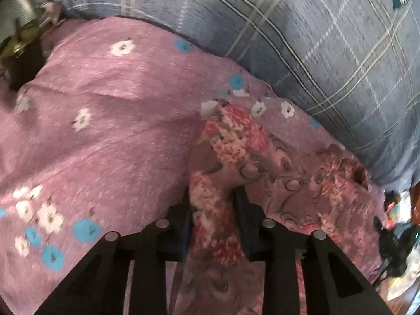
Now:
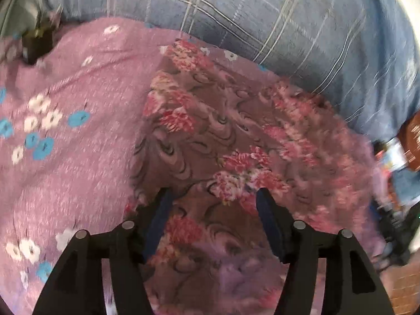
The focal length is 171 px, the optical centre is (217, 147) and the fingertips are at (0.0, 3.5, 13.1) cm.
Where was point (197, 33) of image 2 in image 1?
[248, 64]
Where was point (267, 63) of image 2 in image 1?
[322, 117]
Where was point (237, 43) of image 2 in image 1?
[296, 89]
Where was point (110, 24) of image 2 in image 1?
[122, 36]
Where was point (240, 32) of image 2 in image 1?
[305, 79]
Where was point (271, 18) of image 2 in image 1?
[348, 71]
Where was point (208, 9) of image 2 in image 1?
[274, 36]
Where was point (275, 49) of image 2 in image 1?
[337, 106]
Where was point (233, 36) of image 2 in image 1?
[295, 81]
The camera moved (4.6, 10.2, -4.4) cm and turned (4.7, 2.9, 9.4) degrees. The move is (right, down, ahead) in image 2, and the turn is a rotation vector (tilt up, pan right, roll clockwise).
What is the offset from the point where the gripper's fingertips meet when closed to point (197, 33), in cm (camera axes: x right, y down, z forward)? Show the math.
Same point in image 1: (248, 64)
Lens distortion: too large to triangulate
Depth ~ 23.3 cm
Right of the camera ~ -3.2 cm
Down from the camera ~ -18.6 cm
Offset = (right, down, depth) - fingertips = (-3.2, -18.6, 23.3) - (0.0, 3.5, 13.1) = (-3.2, -22.1, 10.2) cm
Would closing now pinch that exact spot? no
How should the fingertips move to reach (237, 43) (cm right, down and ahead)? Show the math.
Same point in image 1: (296, 89)
Lens distortion: too large to triangulate
Depth ~ 24.8 cm
Right of the camera ~ 3.5 cm
Down from the camera ~ -17.5 cm
Offset = (right, down, depth) - fingertips = (3.5, -17.5, 24.8) - (0.0, 3.5, 13.1) = (3.5, -21.0, 11.7) cm
Would closing now pinch that exact spot? no
